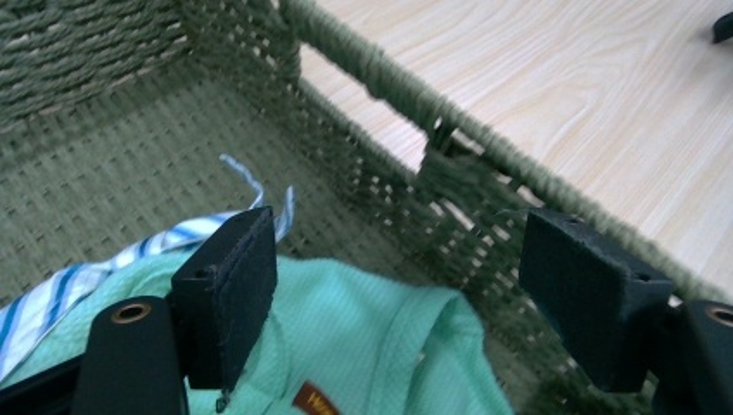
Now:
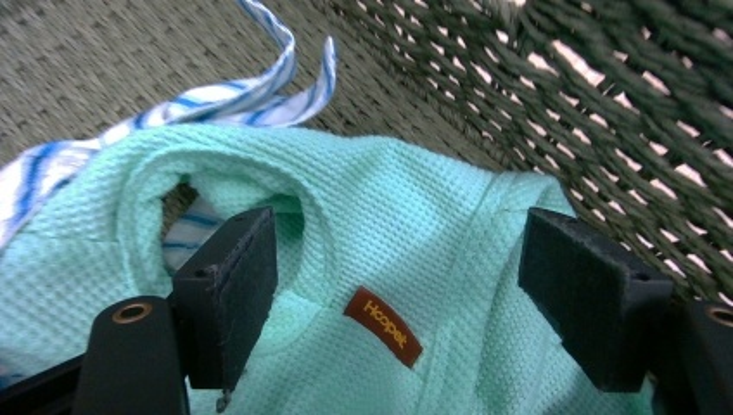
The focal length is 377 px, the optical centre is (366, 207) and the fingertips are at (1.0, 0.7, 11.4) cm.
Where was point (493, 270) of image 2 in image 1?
[407, 367]
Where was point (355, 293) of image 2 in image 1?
[301, 386]
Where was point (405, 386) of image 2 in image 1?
out of view
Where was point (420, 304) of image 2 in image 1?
[352, 396]
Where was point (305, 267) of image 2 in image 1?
[261, 364]
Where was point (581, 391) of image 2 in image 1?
out of view
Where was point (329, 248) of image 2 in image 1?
[281, 348]
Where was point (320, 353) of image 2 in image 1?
out of view
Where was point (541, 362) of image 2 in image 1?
out of view
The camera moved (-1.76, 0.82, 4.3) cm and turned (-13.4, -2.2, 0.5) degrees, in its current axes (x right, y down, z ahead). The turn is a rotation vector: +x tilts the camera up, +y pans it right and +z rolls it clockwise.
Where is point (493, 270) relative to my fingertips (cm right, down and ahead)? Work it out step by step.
Match in image 1: (407, 367)
Lens distortion: small
With the camera's turn undone = (407, 367) rotated by (13.4, 2.2, -0.5) degrees = (419, 271)
Disparity in x = 419 − 493 = -74 px
Pixels from centre = 419 − 366 = 53 px
Depth = (focal length × move right − pixels from centre × move ahead) / disparity = (377 × (-1.76) − 53 × 4.3) / (-74) = (-663.52 − 227.9) / (-74) = -891.42 / (-74) = 12.0 cm
Right of the camera = (x − centre x) × depth / focal length = (493 − 366) × 12.0 / 377 = 4.0 cm
Down from the camera = (y − centre y) × depth / focal length = (270 − 207) × 12.0 / 377 = 2.0 cm
From the fingertips = (right, down, depth) − fingertips = (4.0, 2.0, 12.0) − (1.0, 0.7, 11.4) = (3.0, 1.3, 0.6) cm
Would closing now pinch that exact spot? maybe
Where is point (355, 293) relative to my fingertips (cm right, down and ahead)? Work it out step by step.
Match in image 1: (301, 386)
Lens distortion: small
With the camera's turn undone = (301, 386) rotated by (13.4, 2.2, -0.5) degrees = (321, 287)
Disparity in x = 321 − 355 = -34 px
Pixels from centre = 321 − 366 = -45 px
Depth = (focal length × move right − pixels from centre × move ahead) / disparity = (377 × (-1.76) − (-45) × 4.3) / (-34) = (-663.52 − (-193.5)) / (-34) = -470.02 / (-34) = 13.8 cm
Right of the camera = (x − centre x) × depth / focal length = (355 − 366) × 13.8 / 377 = -0.4 cm
Down from the camera = (y − centre y) × depth / focal length = (293 − 207) × 13.8 / 377 = 3.1 cm
From the fingertips = (right, down, depth) − fingertips = (-0.4, 3.1, 13.8) − (1.0, 0.7, 11.4) = (-1.4, 2.4, 2.4) cm
Would closing now pinch that exact spot? no
